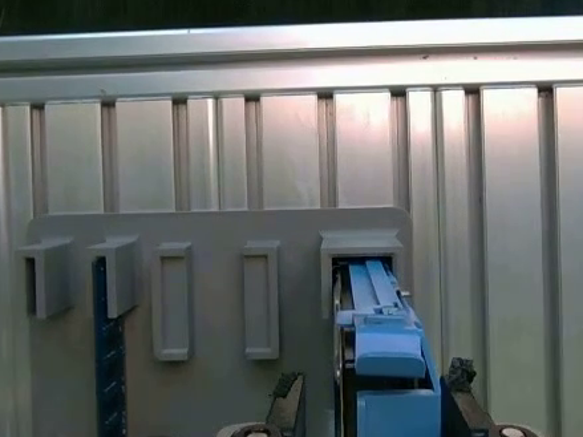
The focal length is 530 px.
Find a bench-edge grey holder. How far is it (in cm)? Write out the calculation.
Pixel: (173, 266)
Edges: (170, 243), (173, 360)
Span in the image = √((173 − 170)² + (360 − 243)²) = 117 px
True span ≈ 6.0 cm
Depth = focal length × true span / span in the image = 530 × 6.0 / 117 = 27.2 cm
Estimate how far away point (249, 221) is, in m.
0.277
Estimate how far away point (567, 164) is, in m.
0.283
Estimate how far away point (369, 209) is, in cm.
27.9
